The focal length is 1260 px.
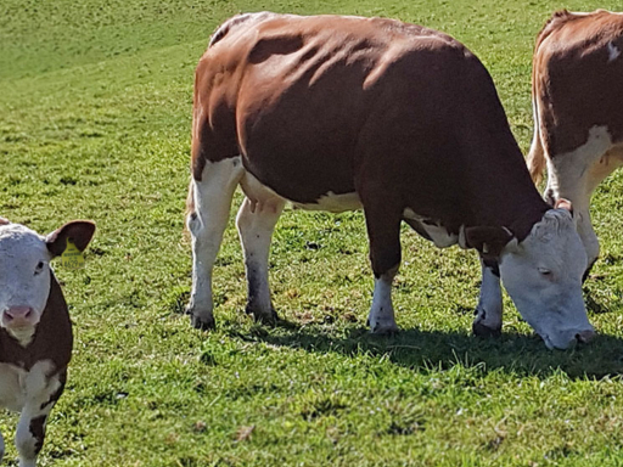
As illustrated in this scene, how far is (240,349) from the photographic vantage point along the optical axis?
33.7 ft

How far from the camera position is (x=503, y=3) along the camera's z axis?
107 ft

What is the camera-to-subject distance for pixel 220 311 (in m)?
11.9

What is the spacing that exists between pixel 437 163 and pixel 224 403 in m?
2.40

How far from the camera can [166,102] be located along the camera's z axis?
26424mm

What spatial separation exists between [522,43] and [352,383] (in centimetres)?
1837

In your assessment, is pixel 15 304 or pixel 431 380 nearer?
pixel 15 304

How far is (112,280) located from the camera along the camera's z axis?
13.9 metres

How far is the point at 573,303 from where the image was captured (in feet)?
30.2

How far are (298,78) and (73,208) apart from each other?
8.62 meters

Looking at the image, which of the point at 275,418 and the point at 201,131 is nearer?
the point at 275,418

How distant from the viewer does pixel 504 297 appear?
1123 centimetres

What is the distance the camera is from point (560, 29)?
11.1 m

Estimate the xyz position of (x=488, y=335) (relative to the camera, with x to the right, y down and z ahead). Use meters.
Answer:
(1.37, 0.79, 9.68)

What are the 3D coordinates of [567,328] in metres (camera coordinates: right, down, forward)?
(1.87, 0.70, 9.12)

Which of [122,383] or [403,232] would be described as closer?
[122,383]

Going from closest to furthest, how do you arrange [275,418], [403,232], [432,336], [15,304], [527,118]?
1. [15,304]
2. [275,418]
3. [432,336]
4. [403,232]
5. [527,118]

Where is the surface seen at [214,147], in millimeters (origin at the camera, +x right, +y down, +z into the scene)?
(-842, -750, 11102)

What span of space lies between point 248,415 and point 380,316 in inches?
76.6

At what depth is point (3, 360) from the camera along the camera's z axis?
23.4 ft

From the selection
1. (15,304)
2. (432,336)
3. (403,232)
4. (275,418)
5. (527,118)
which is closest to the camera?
(15,304)

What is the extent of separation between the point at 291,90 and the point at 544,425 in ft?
13.0

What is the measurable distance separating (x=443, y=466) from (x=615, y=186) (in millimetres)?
8858
